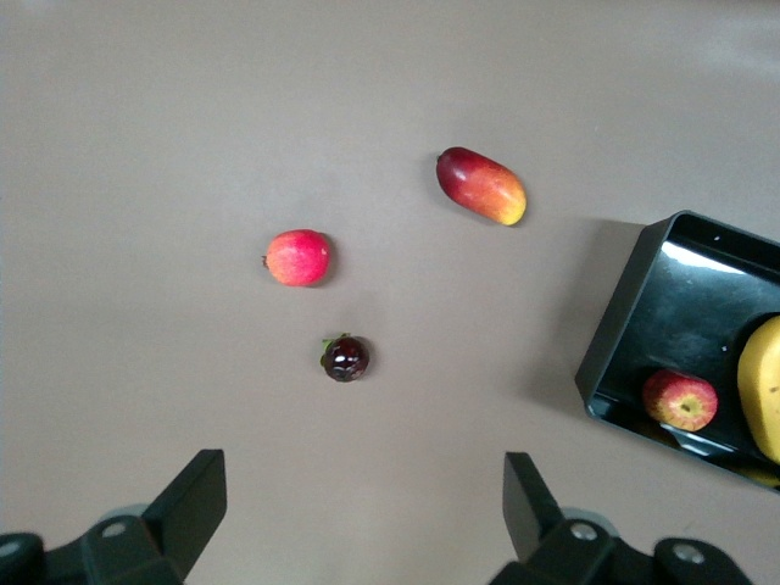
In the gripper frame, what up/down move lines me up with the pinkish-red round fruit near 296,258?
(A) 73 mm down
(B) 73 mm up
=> (B)
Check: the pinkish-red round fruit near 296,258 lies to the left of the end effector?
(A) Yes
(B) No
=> (A)
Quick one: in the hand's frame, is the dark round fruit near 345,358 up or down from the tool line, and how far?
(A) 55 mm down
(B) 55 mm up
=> (A)
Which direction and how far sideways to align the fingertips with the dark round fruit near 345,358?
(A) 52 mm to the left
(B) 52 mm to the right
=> (A)
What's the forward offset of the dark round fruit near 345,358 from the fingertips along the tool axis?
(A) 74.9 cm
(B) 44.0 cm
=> (B)
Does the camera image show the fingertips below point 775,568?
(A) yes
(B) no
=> (B)
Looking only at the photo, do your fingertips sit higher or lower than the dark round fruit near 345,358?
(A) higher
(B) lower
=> (B)
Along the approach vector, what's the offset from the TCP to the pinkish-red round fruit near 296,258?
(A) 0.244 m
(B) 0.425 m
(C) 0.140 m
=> (B)
